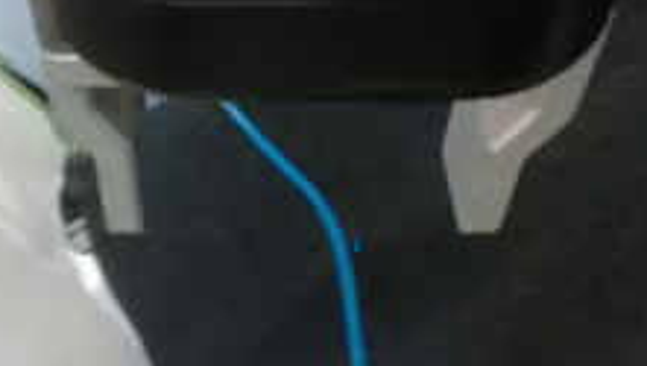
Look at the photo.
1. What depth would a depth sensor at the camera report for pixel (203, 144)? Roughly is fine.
86 centimeters.
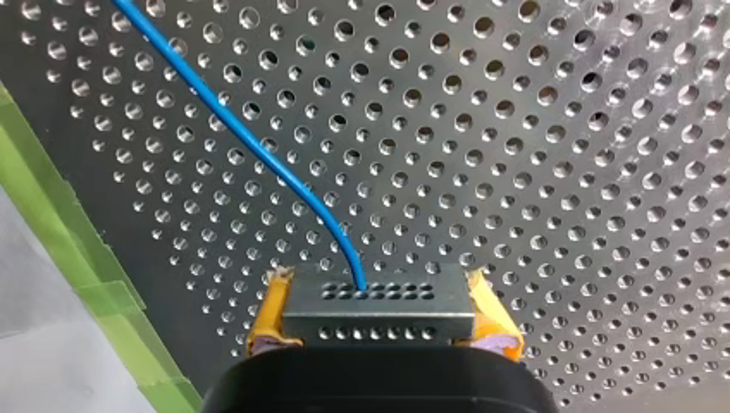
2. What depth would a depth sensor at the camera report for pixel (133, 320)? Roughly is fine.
35 centimeters.
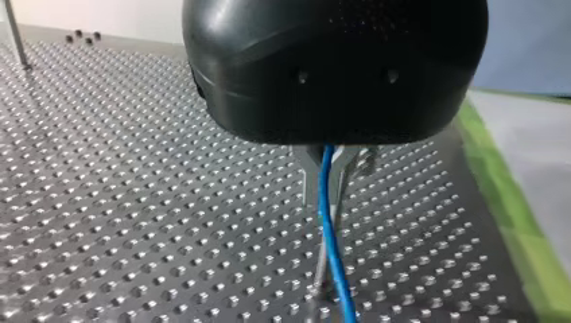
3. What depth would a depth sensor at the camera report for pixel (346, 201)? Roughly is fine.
37 centimeters.
